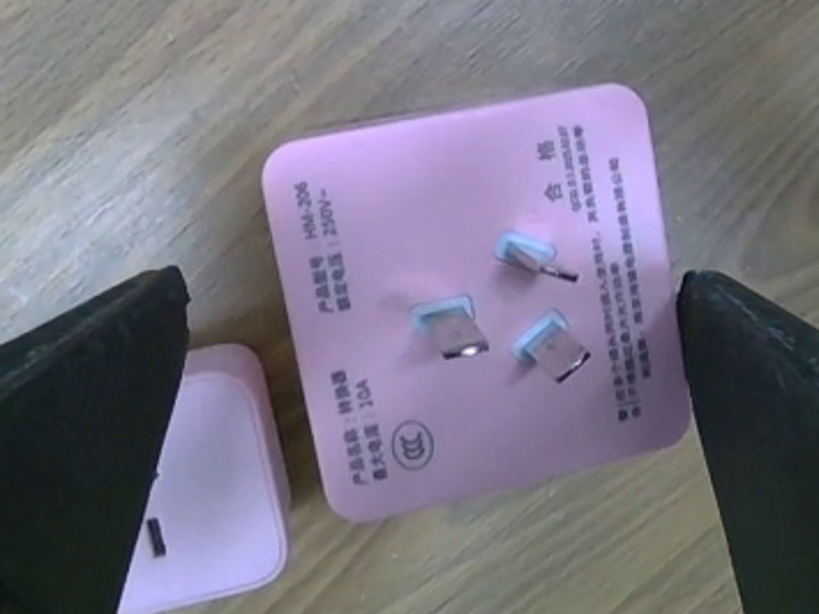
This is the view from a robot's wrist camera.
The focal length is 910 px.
Operator: In a mirror-image copy of the picture, is the pink power strip at column 439, row 231 farther right than the pink cube adapter at column 213, row 543?
A. no
B. yes
Robot: A.
Operator: If a finger tracing straight across the picture must touch the pink cube adapter at column 213, row 543 before the pink power strip at column 439, row 231, does it start from the left or right?
A. left
B. right
Robot: A.
